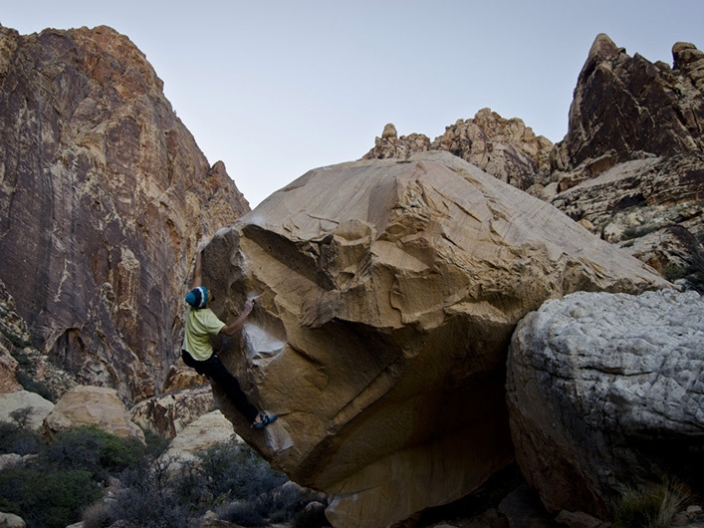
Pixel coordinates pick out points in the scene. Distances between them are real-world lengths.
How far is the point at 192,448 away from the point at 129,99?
53.6 m

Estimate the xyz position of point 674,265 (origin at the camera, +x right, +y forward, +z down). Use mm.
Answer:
(8439, 14774, 40)

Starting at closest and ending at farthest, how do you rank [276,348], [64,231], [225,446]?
[276,348] → [225,446] → [64,231]

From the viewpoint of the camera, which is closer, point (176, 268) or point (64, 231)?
point (64, 231)

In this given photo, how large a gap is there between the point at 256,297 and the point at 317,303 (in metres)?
0.76

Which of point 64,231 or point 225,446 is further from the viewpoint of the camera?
point 64,231

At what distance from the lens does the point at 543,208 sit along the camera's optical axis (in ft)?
24.8

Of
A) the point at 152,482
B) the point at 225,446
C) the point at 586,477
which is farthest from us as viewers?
the point at 225,446

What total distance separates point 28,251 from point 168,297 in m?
14.8

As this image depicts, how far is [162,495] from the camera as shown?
7315 millimetres

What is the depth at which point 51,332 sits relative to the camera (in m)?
38.0

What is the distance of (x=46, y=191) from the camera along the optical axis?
42.5 meters

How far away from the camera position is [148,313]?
48.2m

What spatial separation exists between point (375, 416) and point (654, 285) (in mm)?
3821

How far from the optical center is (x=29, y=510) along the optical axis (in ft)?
32.7

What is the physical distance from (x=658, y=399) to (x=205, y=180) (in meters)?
65.1

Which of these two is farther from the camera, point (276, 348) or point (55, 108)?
point (55, 108)

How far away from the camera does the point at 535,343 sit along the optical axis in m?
5.10

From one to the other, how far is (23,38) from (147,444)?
4787 centimetres

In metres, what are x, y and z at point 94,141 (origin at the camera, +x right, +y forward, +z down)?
(-23.35, 49.68, -11.04)

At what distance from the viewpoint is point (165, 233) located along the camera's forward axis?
177 feet

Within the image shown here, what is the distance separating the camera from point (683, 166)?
2077cm

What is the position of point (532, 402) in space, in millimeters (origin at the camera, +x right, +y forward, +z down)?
(1664, 5182, 1284)
